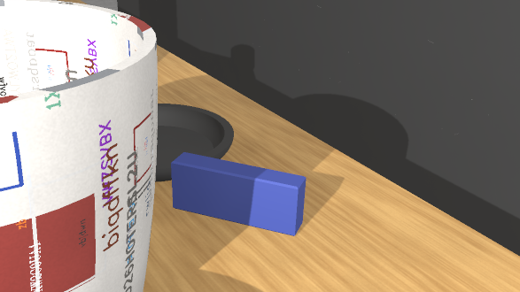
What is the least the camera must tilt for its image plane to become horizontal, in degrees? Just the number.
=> 65
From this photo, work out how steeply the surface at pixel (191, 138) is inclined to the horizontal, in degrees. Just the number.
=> 0
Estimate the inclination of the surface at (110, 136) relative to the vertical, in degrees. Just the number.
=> 3
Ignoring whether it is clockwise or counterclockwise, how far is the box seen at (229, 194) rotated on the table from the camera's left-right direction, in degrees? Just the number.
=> 21
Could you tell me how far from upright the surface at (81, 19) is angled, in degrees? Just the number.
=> 1
